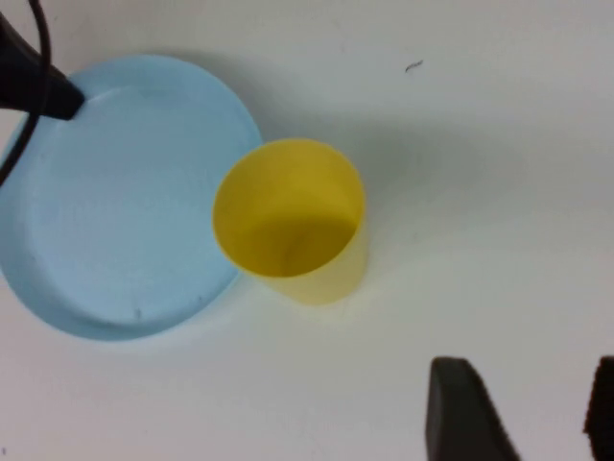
| plate (x, y) | [126, 192] |
| pixel [127, 82] observed depth (m) | 0.437 |
| depth reading for the cup (m) | 0.342 |
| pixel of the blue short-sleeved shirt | Not in the image |
| pixel [230, 385] z distance from camera (m) | 0.344 |
